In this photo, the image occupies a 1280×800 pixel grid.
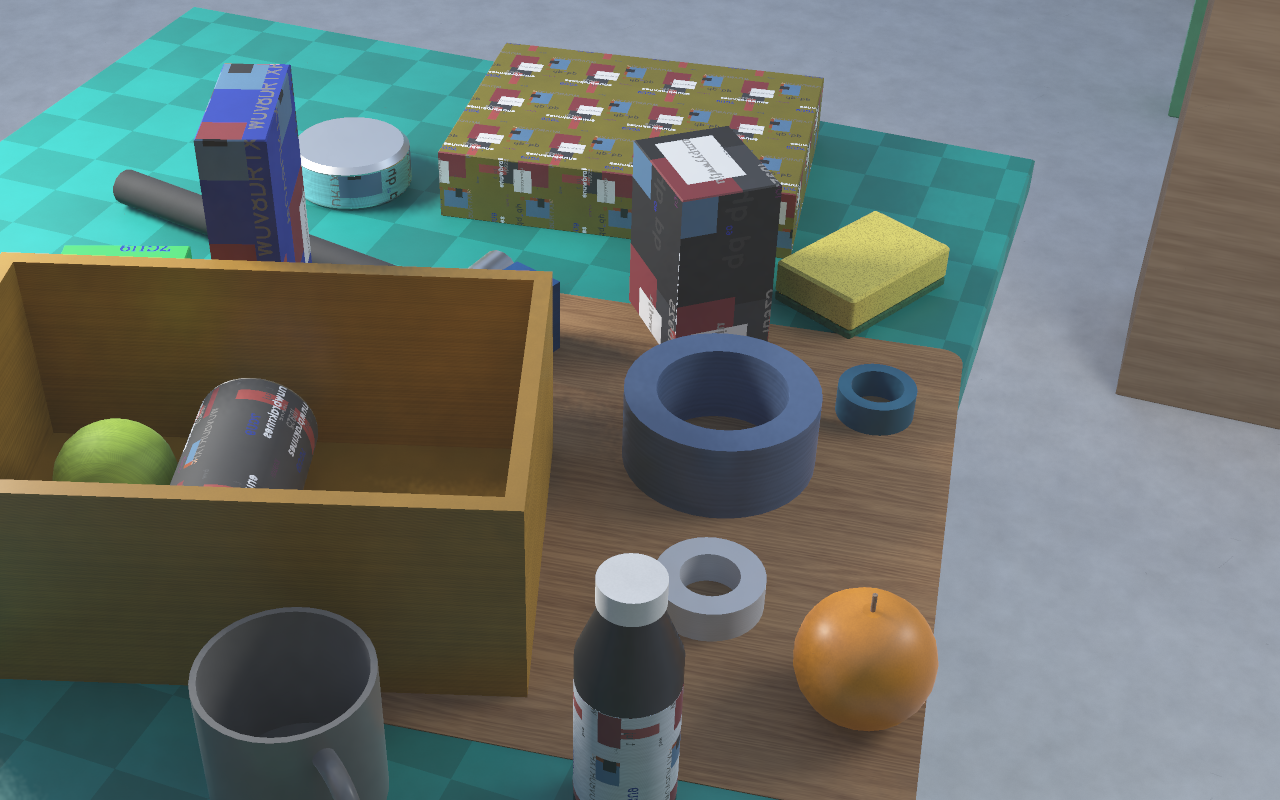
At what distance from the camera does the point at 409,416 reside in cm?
93.9

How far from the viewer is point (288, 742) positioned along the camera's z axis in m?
0.675

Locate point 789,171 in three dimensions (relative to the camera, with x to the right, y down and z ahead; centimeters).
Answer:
(10.3, -15.8, 113.0)

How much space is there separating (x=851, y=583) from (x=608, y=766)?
0.223 meters

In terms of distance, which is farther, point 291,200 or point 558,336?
point 558,336

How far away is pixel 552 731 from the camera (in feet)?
2.572

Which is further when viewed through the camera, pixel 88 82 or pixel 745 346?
pixel 88 82

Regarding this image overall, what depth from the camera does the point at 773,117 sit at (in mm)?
1194

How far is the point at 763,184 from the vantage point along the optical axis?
0.974 metres

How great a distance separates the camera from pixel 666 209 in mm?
984

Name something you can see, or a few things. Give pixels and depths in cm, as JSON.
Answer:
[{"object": "box", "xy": [702, 235], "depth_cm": 97.5}, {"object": "sponge", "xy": [861, 274], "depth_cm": 106.4}]

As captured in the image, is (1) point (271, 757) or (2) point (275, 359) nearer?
(1) point (271, 757)

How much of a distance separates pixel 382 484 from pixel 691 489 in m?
0.175

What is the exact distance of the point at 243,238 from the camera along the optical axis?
0.901 metres

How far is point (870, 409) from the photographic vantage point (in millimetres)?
966

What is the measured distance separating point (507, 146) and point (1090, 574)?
106.6 centimetres

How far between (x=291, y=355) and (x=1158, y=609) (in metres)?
1.274

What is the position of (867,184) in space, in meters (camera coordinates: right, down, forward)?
(0.170, -0.161, 1.224)
